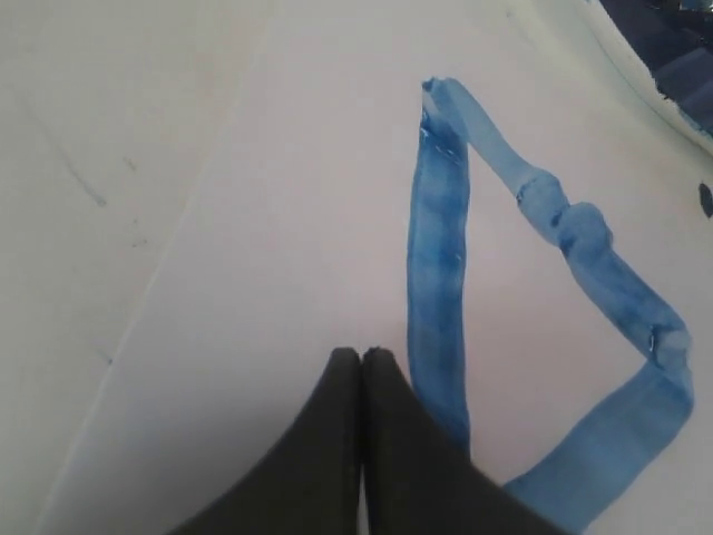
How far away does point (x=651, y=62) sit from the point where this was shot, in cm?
Maybe 24.0cm.
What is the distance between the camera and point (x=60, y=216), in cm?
The camera is 11.7cm from point (x=60, y=216).
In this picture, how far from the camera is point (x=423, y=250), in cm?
It's roughly 16.0cm from the lens.
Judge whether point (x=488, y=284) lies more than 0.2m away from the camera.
No.
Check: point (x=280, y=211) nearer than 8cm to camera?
No.
